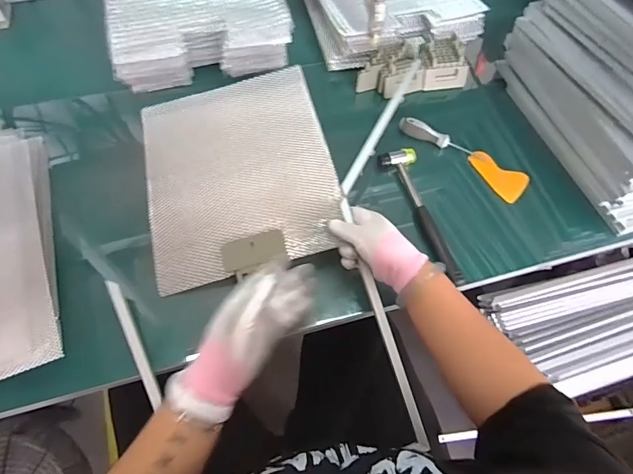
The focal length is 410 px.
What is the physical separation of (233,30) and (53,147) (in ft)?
2.252

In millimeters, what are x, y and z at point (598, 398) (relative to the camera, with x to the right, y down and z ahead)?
(697, 399, 1020)

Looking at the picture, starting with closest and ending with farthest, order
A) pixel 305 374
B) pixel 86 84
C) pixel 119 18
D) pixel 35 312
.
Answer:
1. pixel 35 312
2. pixel 119 18
3. pixel 305 374
4. pixel 86 84

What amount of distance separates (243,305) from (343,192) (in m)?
0.232

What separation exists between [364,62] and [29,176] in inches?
22.62

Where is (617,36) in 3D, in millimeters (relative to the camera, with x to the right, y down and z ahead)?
(407, -271, 559)

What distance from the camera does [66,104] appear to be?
98.3cm

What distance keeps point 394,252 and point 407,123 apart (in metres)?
0.297

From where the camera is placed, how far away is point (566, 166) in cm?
69.7

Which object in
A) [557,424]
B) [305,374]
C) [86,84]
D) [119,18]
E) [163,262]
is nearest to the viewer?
[557,424]

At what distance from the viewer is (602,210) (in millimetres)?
636

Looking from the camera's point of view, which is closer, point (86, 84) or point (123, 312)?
point (123, 312)

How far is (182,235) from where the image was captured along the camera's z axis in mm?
585

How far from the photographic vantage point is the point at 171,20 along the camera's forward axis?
2.124 ft

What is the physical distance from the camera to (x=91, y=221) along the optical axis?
0.998 metres

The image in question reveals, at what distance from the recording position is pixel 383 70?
0.735 metres

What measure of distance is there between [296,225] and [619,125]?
47.1 cm

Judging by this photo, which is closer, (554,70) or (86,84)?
(554,70)

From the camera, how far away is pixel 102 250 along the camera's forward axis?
1025mm

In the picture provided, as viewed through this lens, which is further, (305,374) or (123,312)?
(305,374)

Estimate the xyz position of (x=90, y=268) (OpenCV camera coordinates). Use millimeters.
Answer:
(-534, 74, 976)

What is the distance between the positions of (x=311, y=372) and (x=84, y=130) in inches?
31.90

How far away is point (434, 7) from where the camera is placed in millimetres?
771
